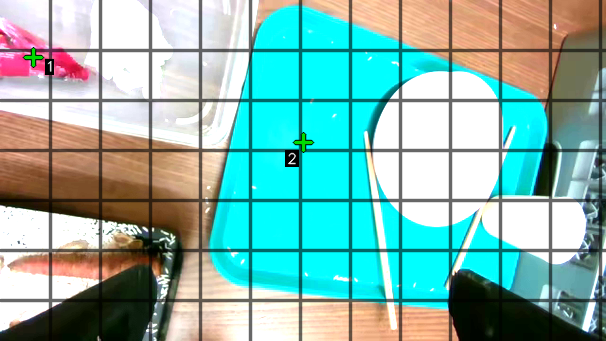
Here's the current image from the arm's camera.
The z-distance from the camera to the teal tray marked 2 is 0.346 m.
